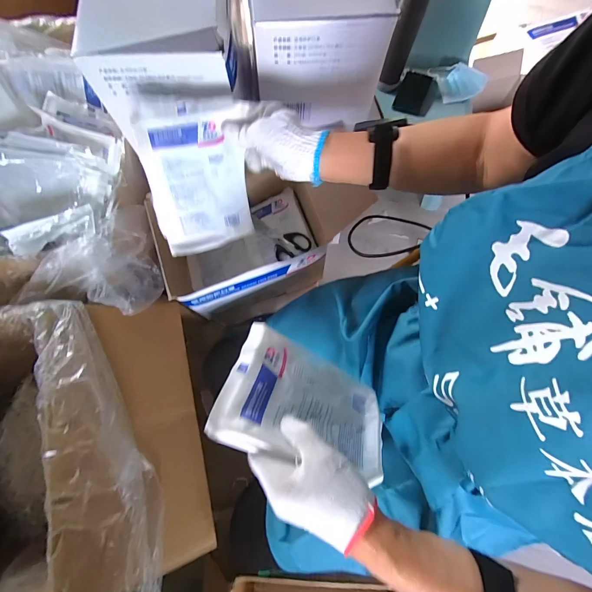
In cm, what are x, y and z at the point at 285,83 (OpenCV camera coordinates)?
(-1.7, -33.0, 49.7)

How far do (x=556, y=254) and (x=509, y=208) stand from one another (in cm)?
3.9

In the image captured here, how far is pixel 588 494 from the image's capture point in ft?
0.59

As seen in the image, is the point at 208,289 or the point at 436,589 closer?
the point at 436,589

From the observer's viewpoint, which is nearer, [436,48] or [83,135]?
[83,135]

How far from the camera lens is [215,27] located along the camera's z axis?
39.2cm

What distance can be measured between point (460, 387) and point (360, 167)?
0.28m

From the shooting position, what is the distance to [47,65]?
0.56 m

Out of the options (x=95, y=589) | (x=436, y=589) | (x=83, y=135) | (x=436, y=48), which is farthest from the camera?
(x=436, y=48)

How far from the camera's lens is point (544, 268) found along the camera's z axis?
0.20 meters

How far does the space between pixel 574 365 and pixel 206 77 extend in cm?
49.9

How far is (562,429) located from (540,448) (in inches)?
0.80

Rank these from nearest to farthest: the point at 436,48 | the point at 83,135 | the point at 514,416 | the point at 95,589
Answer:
the point at 514,416 < the point at 95,589 < the point at 83,135 < the point at 436,48

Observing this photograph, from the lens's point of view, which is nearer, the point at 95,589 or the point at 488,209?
the point at 488,209

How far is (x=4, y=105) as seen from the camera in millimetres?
546

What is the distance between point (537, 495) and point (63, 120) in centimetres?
78.7

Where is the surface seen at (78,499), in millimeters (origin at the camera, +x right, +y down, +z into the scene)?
(-282, 265, 414)

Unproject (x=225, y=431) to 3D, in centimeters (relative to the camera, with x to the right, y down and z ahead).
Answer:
(-6.5, 12.6, 29.6)

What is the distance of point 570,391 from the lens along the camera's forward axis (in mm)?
170

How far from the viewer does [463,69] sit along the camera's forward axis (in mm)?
923

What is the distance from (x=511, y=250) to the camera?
8.46 inches

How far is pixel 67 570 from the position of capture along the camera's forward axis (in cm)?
39.1

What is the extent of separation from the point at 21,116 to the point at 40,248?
0.833 feet
